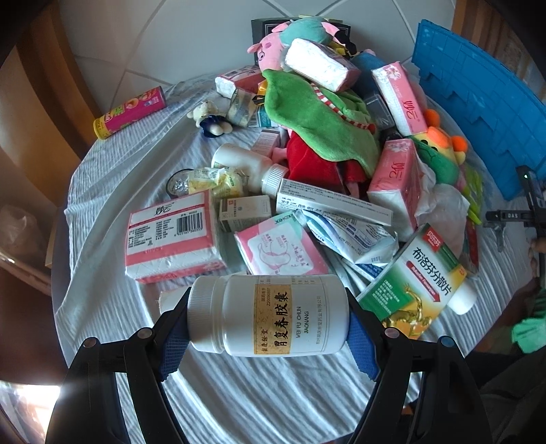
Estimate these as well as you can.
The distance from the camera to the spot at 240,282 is 99mm.
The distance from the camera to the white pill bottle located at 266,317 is 86mm.
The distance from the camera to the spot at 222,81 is 385mm.
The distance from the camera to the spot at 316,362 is 193mm.
